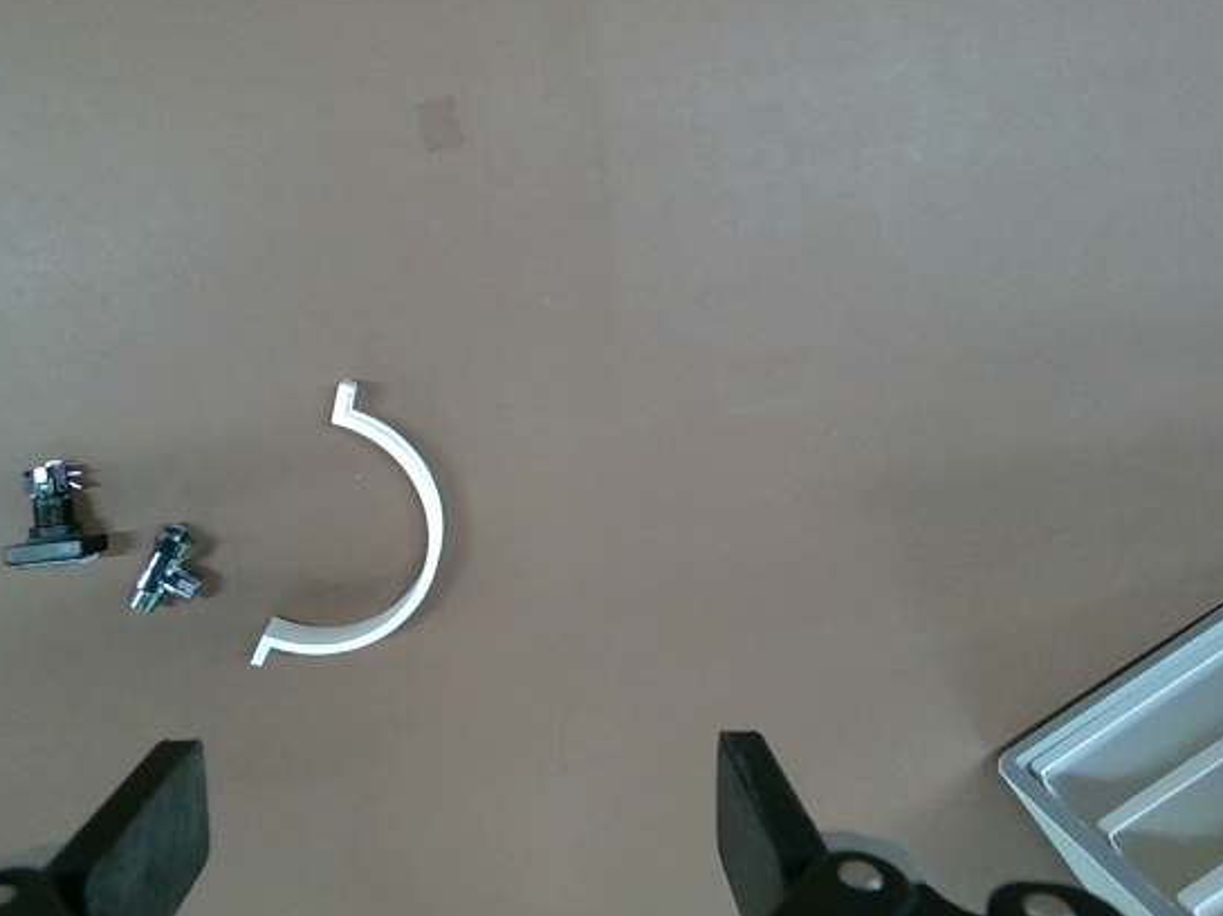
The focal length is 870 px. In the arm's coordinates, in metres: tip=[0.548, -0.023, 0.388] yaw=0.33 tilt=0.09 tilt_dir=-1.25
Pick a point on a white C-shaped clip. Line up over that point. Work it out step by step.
White C-shaped clip: at (434, 528)
Spot straight below the gripper: (505, 412)
Offset right in the picture ≈ -0.046 m
Offset up in the picture ≈ -0.071 m
Picture right, in the arm's axes = (cos(yaw), sin(yaw)) = (cos(0.33), sin(0.33)) = (0.946, 0.324)
Picture up, in the arm's axes = (-sin(yaw), cos(yaw)) = (-0.324, 0.946)
Move = offset right × picture right + offset up × picture up = -0.046 × (0.946, 0.324) + (-0.071) × (-0.324, 0.946) = (-0.021, -0.082) m
Goal = tip + move = (0.548, -0.023) + (-0.021, -0.082) = (0.527, -0.105) m
Distance to move = √((-0.021)² + (-0.082)²) = 0.085 m
Already lined up (within 0.02 m)? 0.085 ≥ 0.02, so no
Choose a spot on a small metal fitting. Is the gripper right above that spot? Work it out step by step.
Small metal fitting: at (171, 573)
Spot straight below the gripper: (505, 412)
Offset right in the picture ≈ -0.216 m
Offset up in the picture ≈ -0.098 m
Picture right, in the arm's axes = (cos(yaw), sin(yaw)) = (cos(0.33), sin(0.33)) = (0.946, 0.324)
Picture up, in the arm's axes = (-sin(yaw), cos(yaw)) = (-0.324, 0.946)
Move = offset right × picture right + offset up × picture up = -0.216 × (0.946, 0.324) + (-0.098) × (-0.324, 0.946) = (-0.173, -0.163) m
Goal = tip + move = (0.548, -0.023) + (-0.173, -0.163) = (0.375, -0.186) m
Distance to move = √((-0.173)² + (-0.163)²) = 0.238 m
Lined up (within 0.02 m)? 0.238 ≥ 0.02, so no
